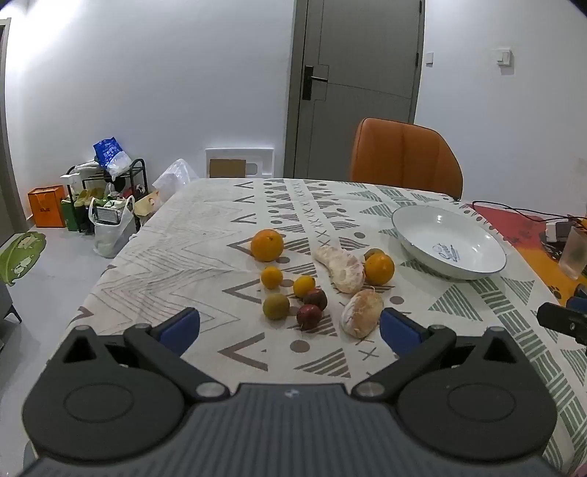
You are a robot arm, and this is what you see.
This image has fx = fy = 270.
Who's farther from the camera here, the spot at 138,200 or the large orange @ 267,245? The spot at 138,200.
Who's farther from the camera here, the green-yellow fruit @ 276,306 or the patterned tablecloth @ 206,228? The patterned tablecloth.
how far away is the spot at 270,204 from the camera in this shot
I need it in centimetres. Around 51.4 centimetres.
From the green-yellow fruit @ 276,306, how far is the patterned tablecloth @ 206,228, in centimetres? Around 21.5 centimetres.
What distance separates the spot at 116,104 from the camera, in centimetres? Around 145.7 centimetres.
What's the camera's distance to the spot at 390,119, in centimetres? Around 169.8 centimetres.
